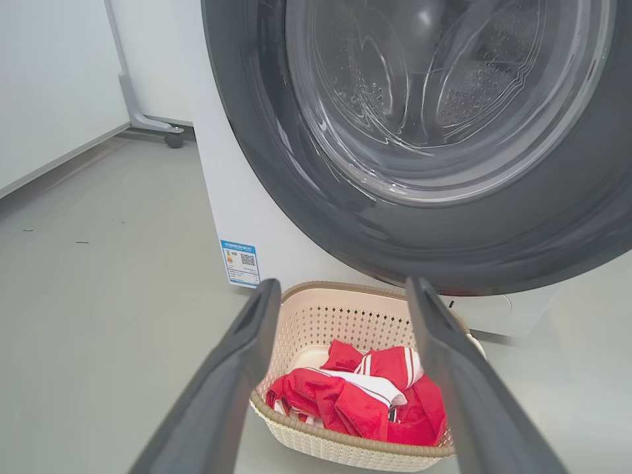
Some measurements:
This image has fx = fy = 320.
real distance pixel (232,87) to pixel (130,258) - 41.7 cm
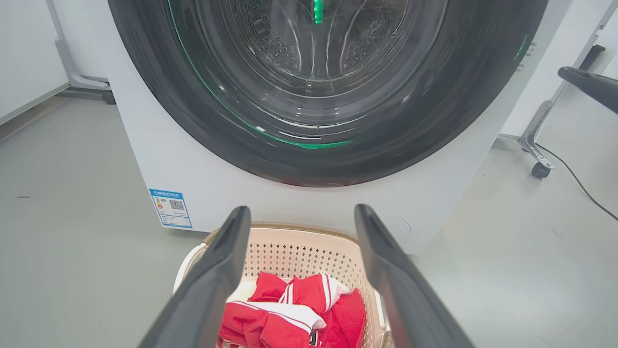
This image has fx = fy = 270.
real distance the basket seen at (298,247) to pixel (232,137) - 21.3 cm
